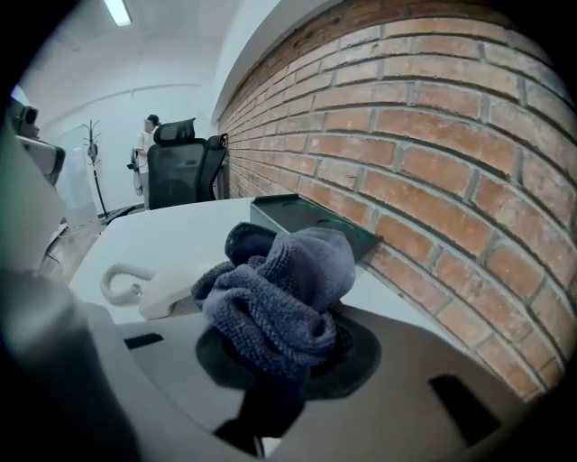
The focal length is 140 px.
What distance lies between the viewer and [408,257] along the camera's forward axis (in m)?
0.187

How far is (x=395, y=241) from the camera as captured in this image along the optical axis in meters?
0.205

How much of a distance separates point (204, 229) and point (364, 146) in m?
0.402

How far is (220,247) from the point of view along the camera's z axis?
263 mm

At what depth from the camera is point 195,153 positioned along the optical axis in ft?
2.360

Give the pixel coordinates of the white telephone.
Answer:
[170,294]

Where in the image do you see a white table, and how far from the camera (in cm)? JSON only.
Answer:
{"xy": [170, 234], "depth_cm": 27.1}

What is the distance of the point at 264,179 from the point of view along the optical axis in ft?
1.951

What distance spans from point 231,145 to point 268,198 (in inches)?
46.33

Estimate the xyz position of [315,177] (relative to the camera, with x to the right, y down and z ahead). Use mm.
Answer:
(64, -139, 341)

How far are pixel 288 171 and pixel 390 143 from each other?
12.55 inches

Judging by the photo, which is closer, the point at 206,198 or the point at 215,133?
the point at 206,198

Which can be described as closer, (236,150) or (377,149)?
(377,149)

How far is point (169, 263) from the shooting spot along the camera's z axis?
0.203 m

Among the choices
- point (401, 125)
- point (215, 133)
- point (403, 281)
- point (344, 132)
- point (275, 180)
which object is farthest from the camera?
point (215, 133)

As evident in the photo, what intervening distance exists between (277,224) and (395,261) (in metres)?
0.222

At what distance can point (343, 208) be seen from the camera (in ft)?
0.946

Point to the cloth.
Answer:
(279, 289)

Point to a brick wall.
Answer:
[451, 143]

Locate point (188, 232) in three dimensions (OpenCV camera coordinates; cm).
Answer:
(-24.9, 0.5, 28.9)

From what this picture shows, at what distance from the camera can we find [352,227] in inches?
10.06
